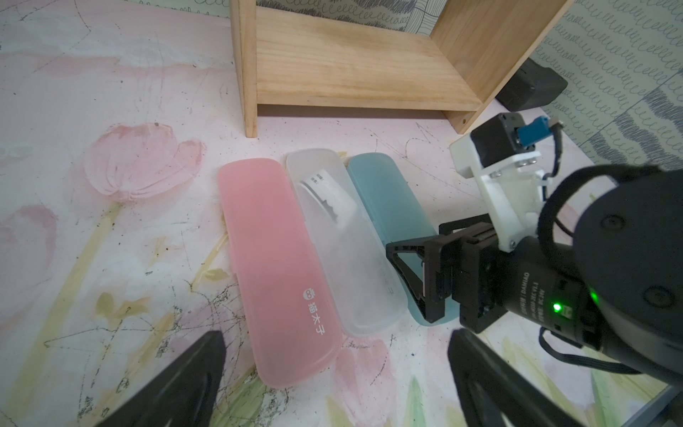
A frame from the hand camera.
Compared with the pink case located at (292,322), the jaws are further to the right in the image.
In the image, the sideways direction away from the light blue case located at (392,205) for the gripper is left.
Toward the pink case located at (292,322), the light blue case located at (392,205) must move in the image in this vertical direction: down.
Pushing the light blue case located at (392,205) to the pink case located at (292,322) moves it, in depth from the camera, closer
